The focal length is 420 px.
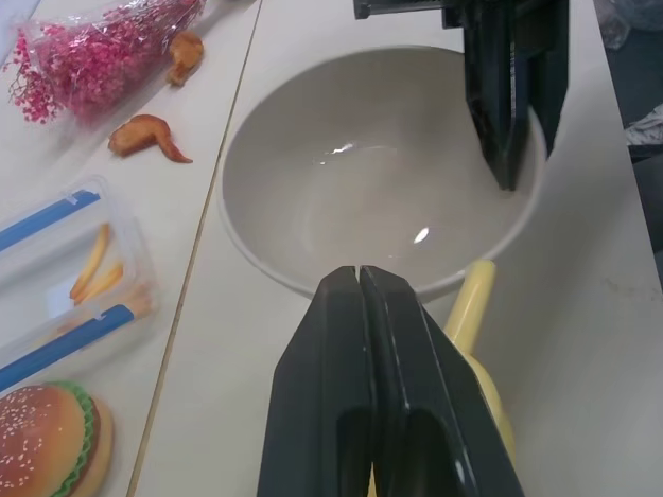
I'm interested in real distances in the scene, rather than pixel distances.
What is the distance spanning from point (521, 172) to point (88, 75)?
458 millimetres

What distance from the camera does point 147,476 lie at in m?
0.281

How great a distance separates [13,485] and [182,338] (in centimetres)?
12.8

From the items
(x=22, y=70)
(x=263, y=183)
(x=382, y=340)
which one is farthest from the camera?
(x=22, y=70)

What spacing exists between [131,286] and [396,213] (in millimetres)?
210

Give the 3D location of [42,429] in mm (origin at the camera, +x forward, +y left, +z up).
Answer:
(255, 179, -113)

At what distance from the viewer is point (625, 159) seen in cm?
35.3

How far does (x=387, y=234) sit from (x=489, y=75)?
7.9cm

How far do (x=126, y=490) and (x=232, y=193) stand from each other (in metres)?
0.237

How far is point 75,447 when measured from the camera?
10.24 inches

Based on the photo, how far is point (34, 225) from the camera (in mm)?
363

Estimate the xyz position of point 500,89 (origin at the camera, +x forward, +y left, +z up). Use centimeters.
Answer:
(15.9, -6.4, 6.1)

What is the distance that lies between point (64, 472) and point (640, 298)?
40.1 centimetres

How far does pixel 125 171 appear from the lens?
0.433 m

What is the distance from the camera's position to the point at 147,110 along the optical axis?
1.544ft

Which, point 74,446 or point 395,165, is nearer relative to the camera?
point 395,165

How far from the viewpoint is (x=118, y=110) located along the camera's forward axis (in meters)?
0.483

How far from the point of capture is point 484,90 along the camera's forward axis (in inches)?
6.57

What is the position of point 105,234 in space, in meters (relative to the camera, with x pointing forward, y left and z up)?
(0.378, 0.206, 0.013)

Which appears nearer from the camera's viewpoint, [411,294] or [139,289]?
[411,294]

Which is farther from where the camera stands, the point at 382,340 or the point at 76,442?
the point at 76,442

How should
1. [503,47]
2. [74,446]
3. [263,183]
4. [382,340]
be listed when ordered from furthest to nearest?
1. [74,446]
2. [263,183]
3. [503,47]
4. [382,340]

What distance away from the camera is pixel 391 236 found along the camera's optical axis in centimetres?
19.8
